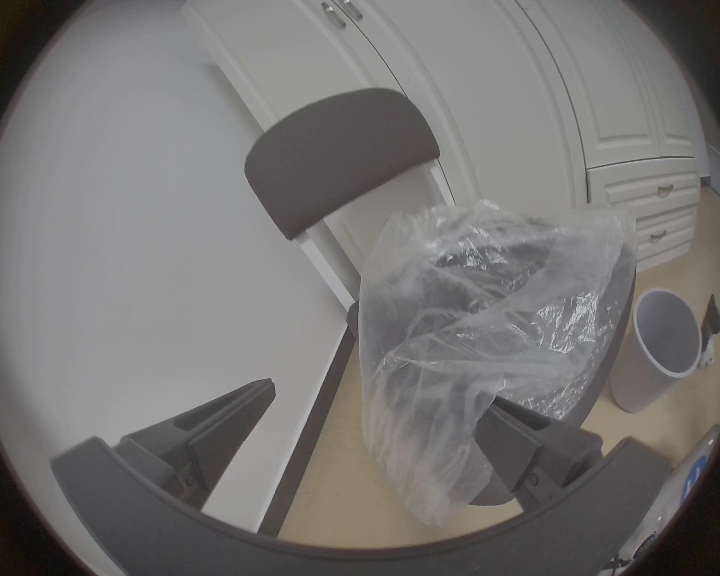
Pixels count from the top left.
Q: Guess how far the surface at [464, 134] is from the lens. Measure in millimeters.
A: 352 mm
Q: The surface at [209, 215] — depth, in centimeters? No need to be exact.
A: 50 cm
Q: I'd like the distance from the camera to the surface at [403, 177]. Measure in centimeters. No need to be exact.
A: 46 cm
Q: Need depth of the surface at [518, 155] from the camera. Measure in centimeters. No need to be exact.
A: 33 cm
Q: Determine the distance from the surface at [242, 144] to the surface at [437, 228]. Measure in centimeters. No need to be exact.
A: 88 cm
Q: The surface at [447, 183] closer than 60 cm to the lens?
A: yes
